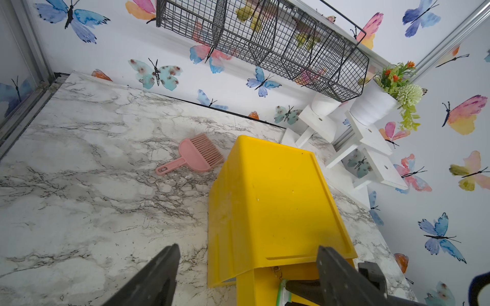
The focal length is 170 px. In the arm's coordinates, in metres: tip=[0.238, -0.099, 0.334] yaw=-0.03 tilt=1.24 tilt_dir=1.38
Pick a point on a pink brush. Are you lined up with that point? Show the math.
Pink brush: pixel (201, 156)
Where the gripper would land, going straight down: (171, 301)
Offset right in the image ≈ -0.003 m
Offset up in the image ≈ 0.314 m
Image right, in the arm's axes = (cos(yaw), sin(yaw)) = (cos(-0.03), sin(-0.03)) = (1.000, -0.030)
Image up, in the arm's axes = (-sin(yaw), cos(yaw)) = (0.030, 1.000)
Move = offset right × image right + offset up × image up = -0.003 × (1.000, -0.030) + 0.314 × (0.030, 1.000) = (0.006, 0.314) m
Goal = tip + move = (0.238, -0.099) + (0.006, 0.314) = (0.244, 0.215) m
Length of the move = √(0.006² + 0.314²) = 0.314 m
Lined up (within 0.02 m)? 0.314 ≥ 0.02, so no
